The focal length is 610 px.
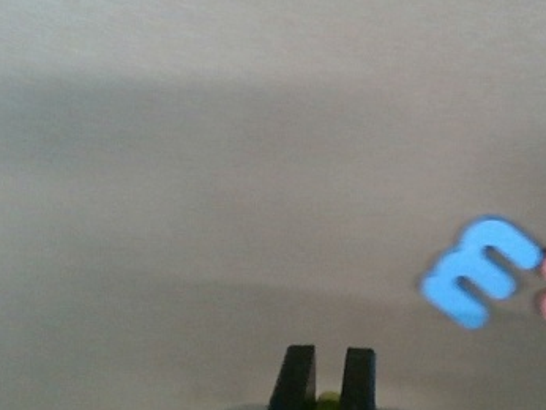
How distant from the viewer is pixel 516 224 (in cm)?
19.6

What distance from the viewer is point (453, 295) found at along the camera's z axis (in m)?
0.200

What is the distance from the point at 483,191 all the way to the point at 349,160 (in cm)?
4.6

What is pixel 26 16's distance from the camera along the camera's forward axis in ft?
0.735

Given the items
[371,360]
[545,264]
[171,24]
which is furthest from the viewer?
[171,24]

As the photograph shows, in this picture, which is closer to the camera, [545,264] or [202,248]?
[545,264]

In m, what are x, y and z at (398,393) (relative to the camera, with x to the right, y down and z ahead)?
(0.045, 0.068, 0.220)

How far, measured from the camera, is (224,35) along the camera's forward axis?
208 mm

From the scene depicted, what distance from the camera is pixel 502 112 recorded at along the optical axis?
0.190 m

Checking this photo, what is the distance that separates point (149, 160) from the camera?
0.224 m

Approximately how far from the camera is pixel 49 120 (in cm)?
23.0

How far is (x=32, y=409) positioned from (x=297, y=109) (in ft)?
0.522

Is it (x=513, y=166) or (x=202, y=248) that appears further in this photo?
(x=202, y=248)

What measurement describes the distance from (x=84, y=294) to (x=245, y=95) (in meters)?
0.098

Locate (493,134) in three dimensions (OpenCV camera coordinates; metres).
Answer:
(0.072, -0.023, 0.192)

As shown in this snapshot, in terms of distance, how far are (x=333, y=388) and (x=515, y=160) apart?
105 mm

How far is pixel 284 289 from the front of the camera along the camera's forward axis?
0.728 feet

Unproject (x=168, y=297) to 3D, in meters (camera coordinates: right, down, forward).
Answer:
(-0.037, 0.033, 0.234)

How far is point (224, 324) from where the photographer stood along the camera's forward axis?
0.231m

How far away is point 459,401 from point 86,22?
18.7 centimetres

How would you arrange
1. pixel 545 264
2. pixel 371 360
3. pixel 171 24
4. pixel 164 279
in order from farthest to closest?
pixel 164 279 > pixel 171 24 > pixel 545 264 > pixel 371 360

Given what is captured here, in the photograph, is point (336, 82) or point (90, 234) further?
point (90, 234)

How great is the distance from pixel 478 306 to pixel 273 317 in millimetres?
73
